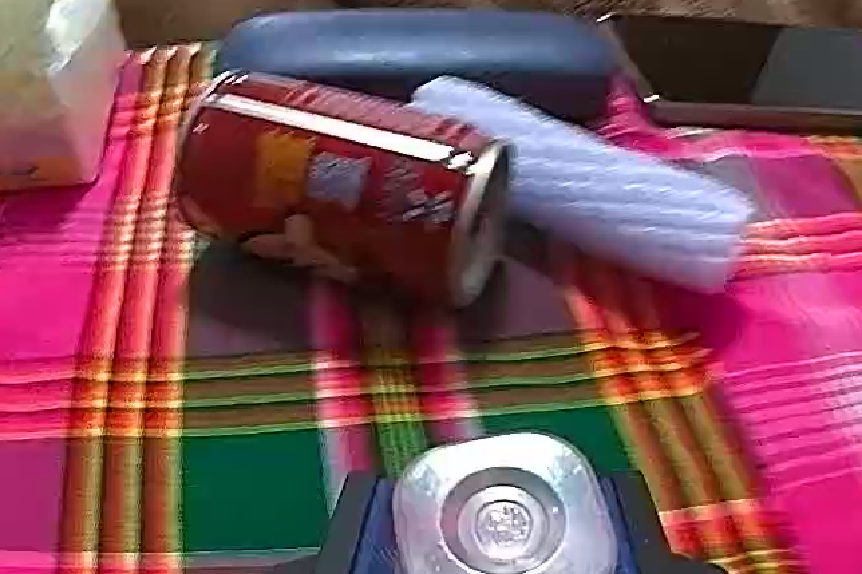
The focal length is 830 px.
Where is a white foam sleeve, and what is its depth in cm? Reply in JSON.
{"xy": [589, 193], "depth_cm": 23.4}
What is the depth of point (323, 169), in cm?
20.1
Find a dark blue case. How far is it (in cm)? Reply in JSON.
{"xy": [408, 51], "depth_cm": 28.0}
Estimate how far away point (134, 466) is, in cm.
18.1
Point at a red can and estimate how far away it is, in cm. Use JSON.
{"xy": [343, 193], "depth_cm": 20.0}
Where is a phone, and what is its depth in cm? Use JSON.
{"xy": [778, 80], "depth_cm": 33.4}
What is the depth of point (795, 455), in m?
0.203
